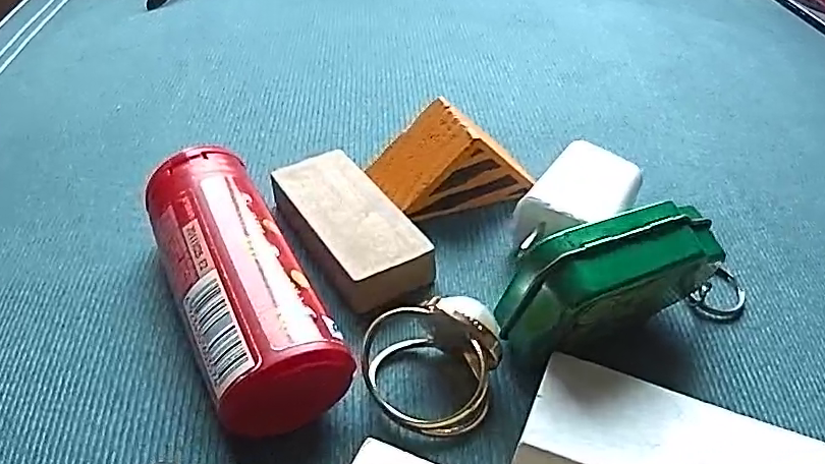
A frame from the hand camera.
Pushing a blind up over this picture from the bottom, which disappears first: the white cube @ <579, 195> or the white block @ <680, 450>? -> the white block
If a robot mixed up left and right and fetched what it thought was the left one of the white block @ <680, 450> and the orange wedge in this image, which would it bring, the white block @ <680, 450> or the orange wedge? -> the white block
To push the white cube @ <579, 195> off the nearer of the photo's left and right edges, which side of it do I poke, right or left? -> left
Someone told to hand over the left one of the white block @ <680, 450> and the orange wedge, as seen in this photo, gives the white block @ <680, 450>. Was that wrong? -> yes
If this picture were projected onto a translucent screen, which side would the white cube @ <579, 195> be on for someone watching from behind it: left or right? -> left
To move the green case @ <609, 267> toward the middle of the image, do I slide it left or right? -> left
